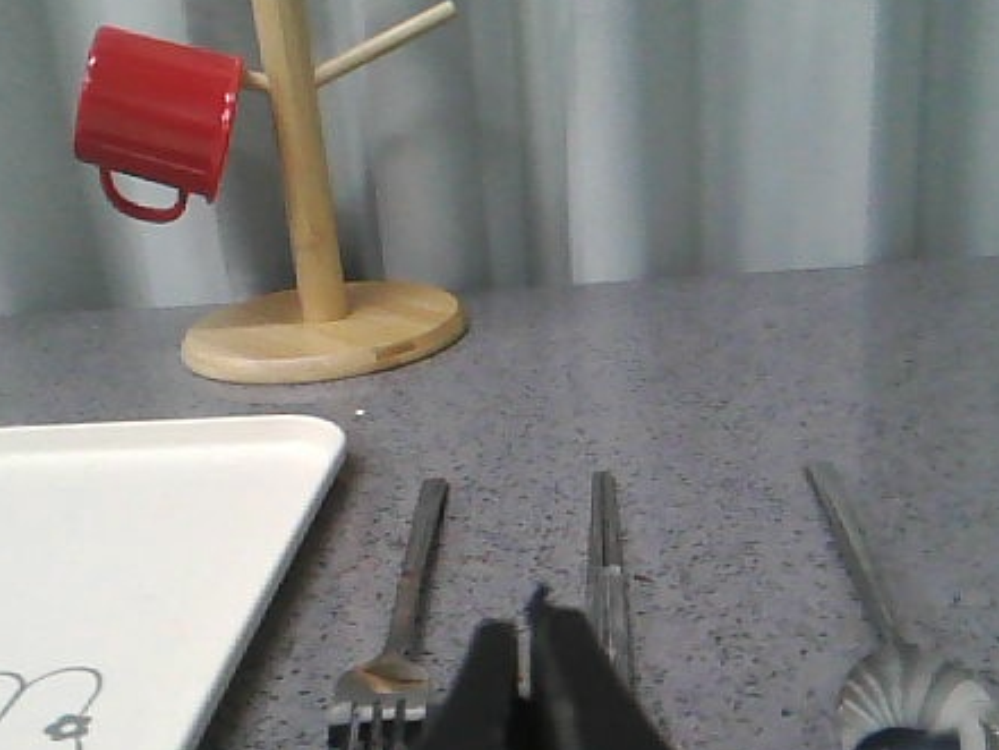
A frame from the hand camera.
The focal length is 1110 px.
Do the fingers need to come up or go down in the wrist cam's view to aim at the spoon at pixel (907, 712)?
Shift down.
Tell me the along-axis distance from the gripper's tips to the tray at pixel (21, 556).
Roughly 242mm ahead of the tips.
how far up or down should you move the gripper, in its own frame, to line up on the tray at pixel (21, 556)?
It's 117mm down in the gripper's frame.
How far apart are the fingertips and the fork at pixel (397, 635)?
I estimate 209mm.
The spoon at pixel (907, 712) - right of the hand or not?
Yes.
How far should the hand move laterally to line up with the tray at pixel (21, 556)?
Just about 173mm to the left.
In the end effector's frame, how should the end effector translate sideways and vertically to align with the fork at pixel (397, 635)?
Move 37mm to the left and 106mm down.
